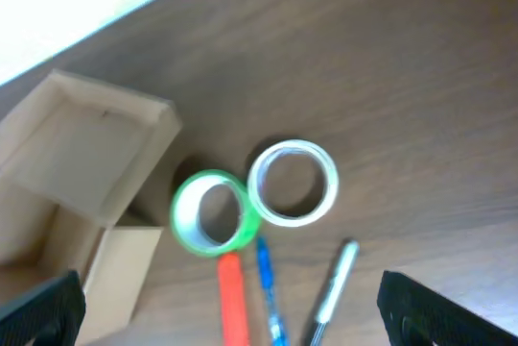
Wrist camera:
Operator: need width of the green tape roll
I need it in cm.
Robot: 9.1 cm.
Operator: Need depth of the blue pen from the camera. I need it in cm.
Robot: 34.2 cm.
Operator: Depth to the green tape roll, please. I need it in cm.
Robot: 34.6 cm.
